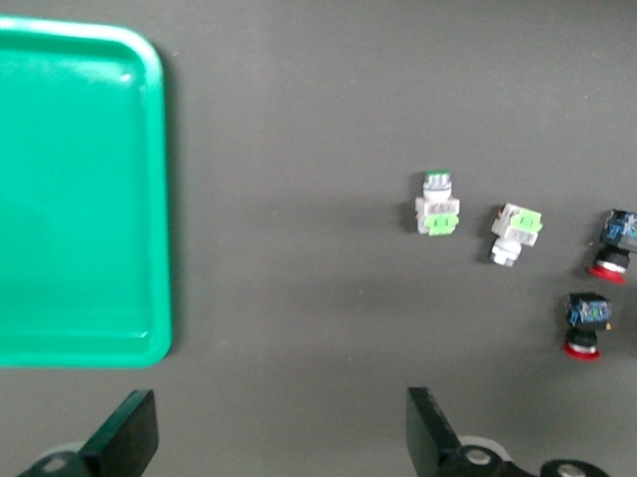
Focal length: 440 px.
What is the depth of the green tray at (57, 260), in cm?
42.1
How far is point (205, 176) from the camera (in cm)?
43.6
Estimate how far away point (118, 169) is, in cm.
42.5
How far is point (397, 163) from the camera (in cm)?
44.8
